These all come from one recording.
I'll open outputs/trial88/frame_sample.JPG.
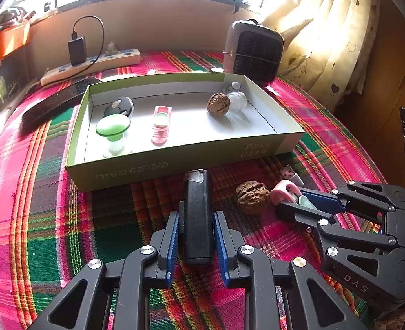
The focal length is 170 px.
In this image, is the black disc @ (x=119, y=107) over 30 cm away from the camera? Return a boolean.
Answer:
false
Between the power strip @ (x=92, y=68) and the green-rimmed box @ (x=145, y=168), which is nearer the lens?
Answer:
the green-rimmed box
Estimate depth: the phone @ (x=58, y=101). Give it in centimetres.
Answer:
about 19.2 cm
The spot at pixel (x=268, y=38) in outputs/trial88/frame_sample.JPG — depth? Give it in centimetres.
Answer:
about 24.6 cm
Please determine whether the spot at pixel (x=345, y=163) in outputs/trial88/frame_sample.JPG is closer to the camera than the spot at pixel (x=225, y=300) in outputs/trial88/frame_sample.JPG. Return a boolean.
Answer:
false
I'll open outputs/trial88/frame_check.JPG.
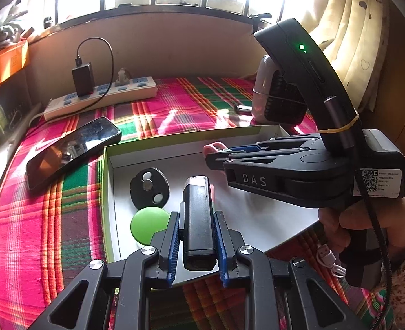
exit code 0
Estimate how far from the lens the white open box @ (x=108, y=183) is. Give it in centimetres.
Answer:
about 15.5 cm
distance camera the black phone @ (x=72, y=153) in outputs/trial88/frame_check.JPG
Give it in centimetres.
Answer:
about 18.7 cm
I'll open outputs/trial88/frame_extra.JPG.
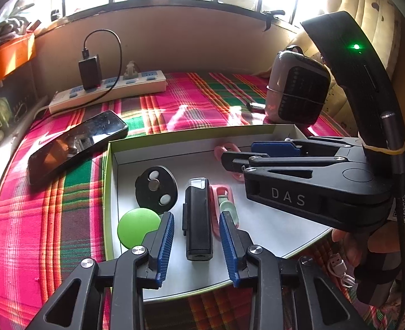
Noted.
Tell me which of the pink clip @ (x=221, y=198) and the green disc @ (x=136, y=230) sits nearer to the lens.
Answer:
the green disc
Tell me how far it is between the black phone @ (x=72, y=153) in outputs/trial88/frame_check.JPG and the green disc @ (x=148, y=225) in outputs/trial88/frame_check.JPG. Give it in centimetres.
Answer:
about 16.4 cm
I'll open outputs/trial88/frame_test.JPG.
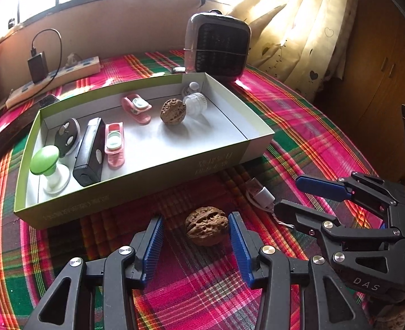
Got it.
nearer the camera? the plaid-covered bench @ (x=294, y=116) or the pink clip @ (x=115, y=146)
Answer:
the pink clip
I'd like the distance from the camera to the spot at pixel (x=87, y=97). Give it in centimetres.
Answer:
about 16.9 cm
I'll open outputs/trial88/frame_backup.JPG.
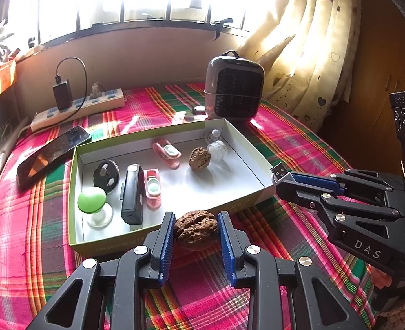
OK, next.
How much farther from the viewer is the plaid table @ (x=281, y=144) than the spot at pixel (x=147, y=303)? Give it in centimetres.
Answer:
about 21.4 cm
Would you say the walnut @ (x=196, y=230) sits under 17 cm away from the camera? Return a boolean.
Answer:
true
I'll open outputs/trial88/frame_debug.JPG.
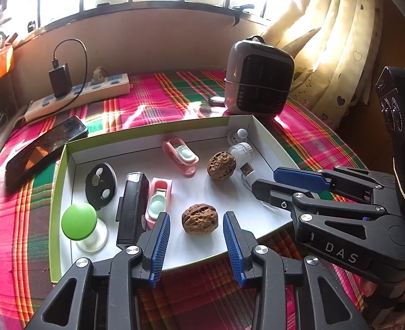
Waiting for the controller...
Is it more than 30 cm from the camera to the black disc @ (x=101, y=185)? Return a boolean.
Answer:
false
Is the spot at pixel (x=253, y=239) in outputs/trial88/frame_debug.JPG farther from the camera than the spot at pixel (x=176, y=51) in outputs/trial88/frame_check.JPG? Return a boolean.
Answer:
false
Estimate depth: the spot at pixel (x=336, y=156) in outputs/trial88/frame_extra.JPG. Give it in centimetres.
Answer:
about 8.9 cm
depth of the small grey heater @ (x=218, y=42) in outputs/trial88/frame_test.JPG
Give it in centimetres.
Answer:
about 24.0 cm
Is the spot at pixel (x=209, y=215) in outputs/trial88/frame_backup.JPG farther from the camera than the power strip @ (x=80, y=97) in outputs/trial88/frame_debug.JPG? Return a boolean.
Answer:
false
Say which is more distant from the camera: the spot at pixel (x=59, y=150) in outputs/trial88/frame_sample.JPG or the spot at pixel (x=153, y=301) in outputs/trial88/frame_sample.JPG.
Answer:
the spot at pixel (x=59, y=150) in outputs/trial88/frame_sample.JPG
